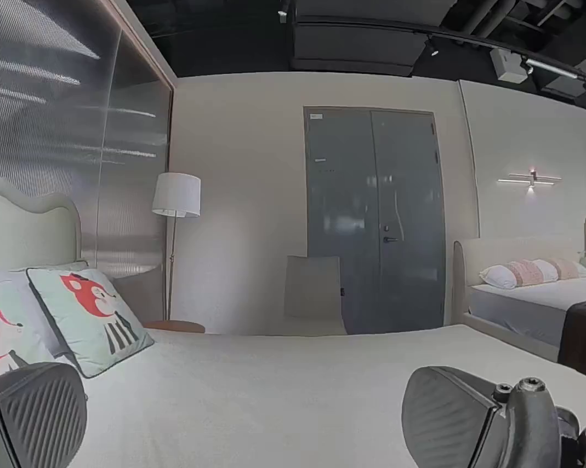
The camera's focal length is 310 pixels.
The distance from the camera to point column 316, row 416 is 0.65 m.
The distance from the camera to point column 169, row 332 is 1.31 m.
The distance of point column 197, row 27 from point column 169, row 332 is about 3.47 m.
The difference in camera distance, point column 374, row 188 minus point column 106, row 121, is 1.29 m.
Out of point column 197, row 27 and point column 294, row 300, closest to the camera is point column 294, row 300.
